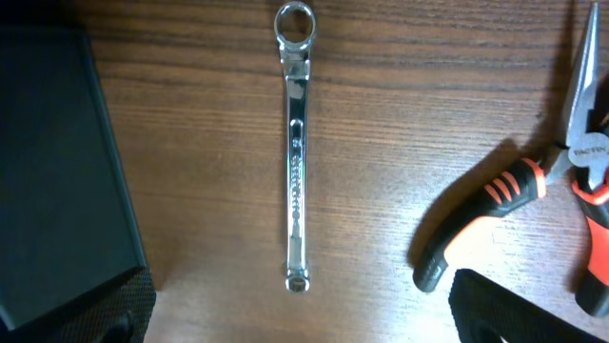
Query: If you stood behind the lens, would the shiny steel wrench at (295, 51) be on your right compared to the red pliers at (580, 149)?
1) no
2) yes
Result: 1
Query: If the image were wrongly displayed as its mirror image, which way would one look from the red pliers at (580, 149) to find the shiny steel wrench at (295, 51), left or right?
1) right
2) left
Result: 1
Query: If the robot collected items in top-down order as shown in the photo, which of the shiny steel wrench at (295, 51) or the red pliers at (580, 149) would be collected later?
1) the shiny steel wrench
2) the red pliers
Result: 2
